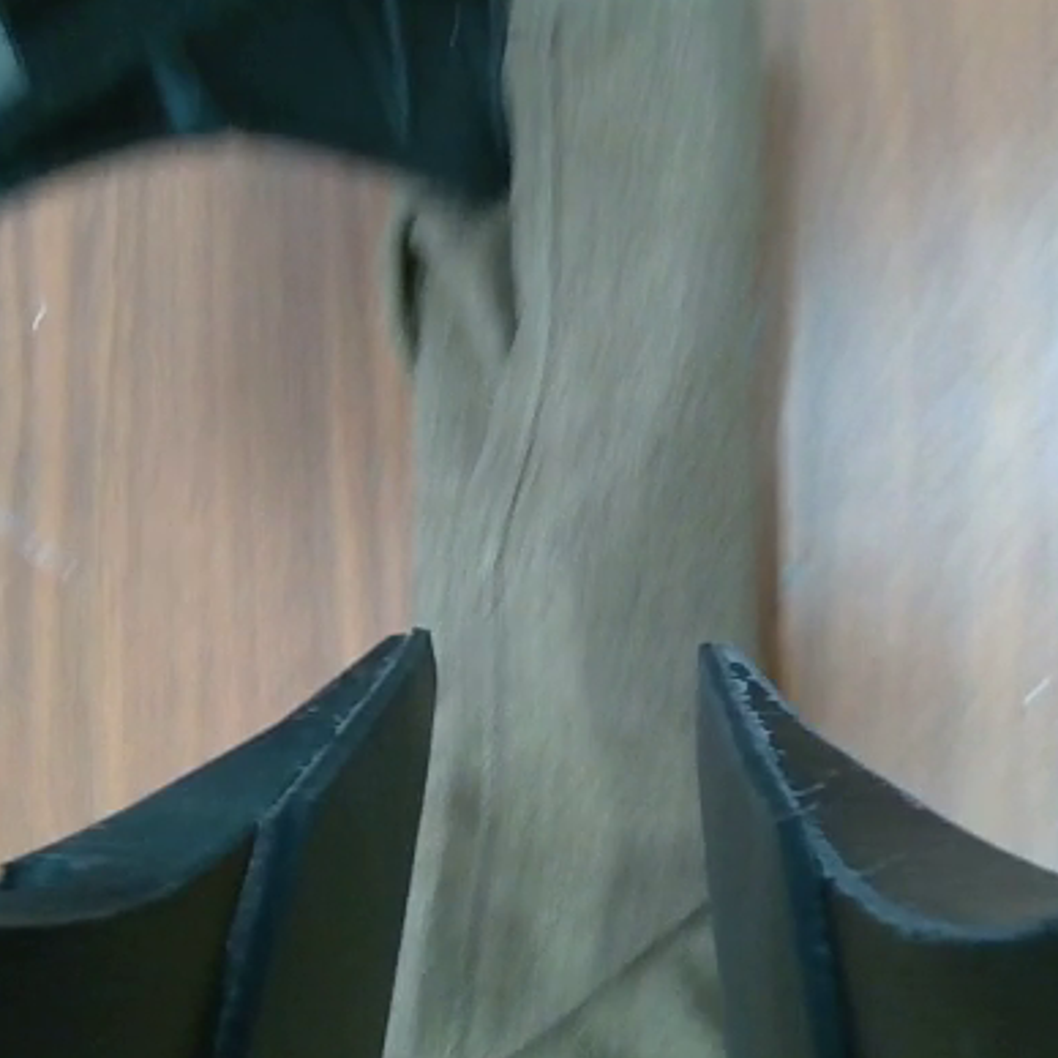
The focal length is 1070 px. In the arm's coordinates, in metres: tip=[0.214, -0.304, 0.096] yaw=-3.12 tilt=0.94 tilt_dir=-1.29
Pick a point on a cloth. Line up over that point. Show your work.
Cloth: pixel (582, 320)
Where the gripper would land: (699, 629)
Gap right in the image ≈ -0.024 m
Gap up in the image ≈ 0.066 m
Image right, in the arm's axes = (cos(yaw), sin(yaw)) = (cos(-3.12), sin(-3.12)) = (-1.000, -0.022)
Image up, in the arm's axes = (-sin(yaw), cos(yaw)) = (0.022, -1.000)
Move = gap right · image right + gap up · image up = -0.024 · (-1.000, -0.022) + 0.066 · (0.022, -1.000) = (0.025, -0.065) m
New position = tip + move = (0.214, -0.304) + (0.025, -0.065) = (0.239, -0.369) m
Length of the move = √(0.025² + (-0.065)²) = 0.070 m
Lined up before the move (within 0.02 m)? 0.070 ≥ 0.02, so no
